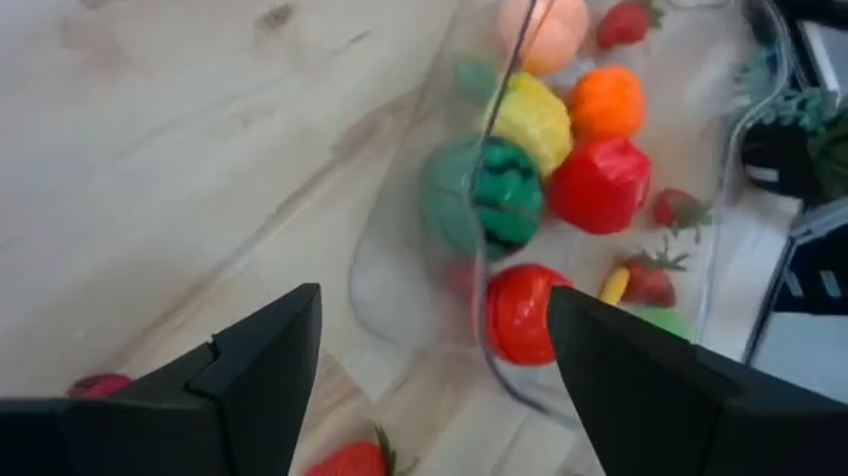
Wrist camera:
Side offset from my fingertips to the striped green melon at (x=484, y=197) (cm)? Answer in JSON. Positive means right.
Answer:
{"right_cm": 2.9}
